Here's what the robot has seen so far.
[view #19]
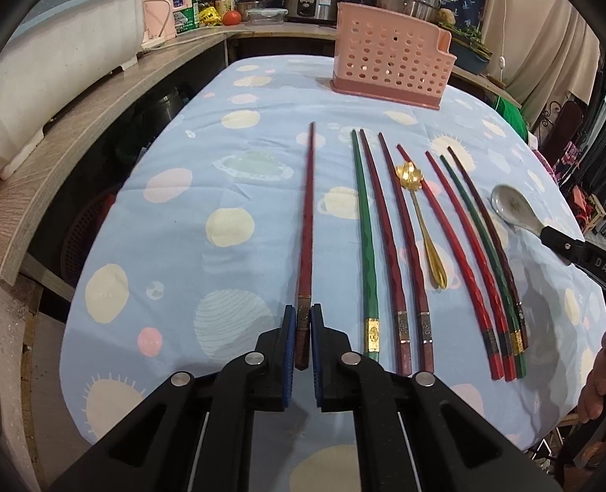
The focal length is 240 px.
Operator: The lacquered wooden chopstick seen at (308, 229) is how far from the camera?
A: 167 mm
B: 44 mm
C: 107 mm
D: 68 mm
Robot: A: 167 mm
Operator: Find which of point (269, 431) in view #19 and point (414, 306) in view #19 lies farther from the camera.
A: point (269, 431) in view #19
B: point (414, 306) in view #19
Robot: B: point (414, 306) in view #19
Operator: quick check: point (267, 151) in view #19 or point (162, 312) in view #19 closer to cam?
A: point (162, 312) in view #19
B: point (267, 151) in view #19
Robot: A: point (162, 312) in view #19
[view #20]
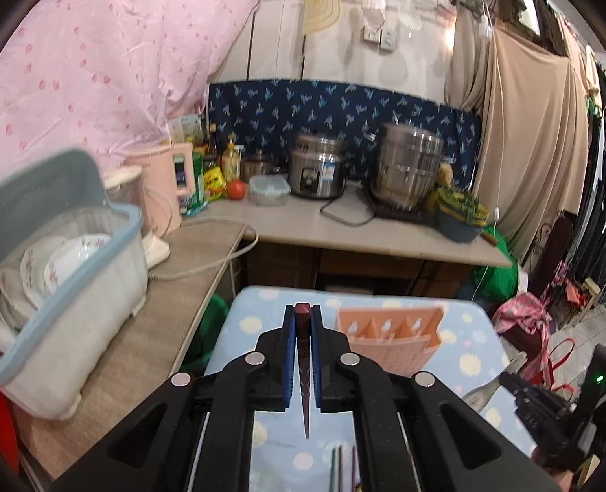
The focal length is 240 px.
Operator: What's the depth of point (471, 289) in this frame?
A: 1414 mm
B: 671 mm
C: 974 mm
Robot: C: 974 mm
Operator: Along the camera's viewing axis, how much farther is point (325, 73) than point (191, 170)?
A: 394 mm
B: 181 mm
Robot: A: 394 mm
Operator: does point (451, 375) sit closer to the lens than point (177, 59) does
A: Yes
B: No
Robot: A: Yes
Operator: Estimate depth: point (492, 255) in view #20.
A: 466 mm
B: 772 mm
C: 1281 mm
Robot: B: 772 mm
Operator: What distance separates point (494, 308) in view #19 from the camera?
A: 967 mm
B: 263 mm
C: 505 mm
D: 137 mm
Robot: D: 137 mm
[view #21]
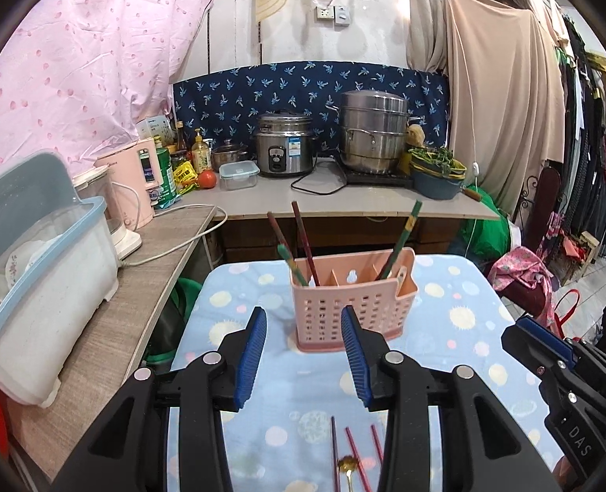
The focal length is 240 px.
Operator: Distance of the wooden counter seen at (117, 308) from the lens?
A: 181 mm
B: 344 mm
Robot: B: 344 mm
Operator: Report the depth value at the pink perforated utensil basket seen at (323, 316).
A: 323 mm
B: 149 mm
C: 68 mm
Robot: A: 323 mm
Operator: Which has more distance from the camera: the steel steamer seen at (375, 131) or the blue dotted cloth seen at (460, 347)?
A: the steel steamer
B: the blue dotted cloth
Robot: A: the steel steamer
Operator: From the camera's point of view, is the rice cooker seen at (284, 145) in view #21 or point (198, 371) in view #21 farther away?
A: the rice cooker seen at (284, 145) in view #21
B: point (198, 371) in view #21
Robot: A: the rice cooker seen at (284, 145) in view #21
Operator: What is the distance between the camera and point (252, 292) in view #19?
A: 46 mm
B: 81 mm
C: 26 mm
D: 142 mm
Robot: D: 142 mm
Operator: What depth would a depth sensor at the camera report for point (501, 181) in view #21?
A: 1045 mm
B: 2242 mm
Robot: A: 1045 mm
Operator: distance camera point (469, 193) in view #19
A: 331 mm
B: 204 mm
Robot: B: 204 mm
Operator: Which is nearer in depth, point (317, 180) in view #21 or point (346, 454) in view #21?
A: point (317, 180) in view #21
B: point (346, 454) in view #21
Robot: B: point (346, 454) in view #21
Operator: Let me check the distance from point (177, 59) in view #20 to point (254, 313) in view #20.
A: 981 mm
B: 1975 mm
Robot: A: 981 mm
